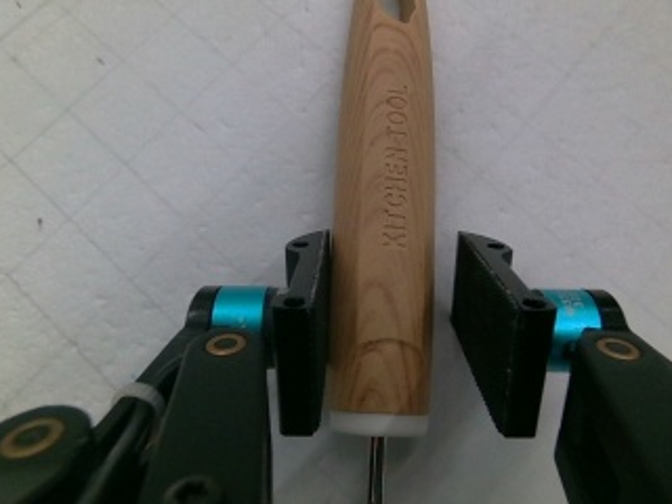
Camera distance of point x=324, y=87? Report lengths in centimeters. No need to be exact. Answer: About 12 centimeters from the camera.
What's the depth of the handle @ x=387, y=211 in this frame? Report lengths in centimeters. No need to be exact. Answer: The depth is 10 centimeters.
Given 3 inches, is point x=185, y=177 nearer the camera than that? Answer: no
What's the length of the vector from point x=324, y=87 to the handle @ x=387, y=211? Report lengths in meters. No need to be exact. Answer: roughly 0.05 meters
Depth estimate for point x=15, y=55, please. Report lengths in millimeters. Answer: 129 millimeters from the camera.
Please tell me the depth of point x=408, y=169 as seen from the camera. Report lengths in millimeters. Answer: I'd say 99 millimeters.
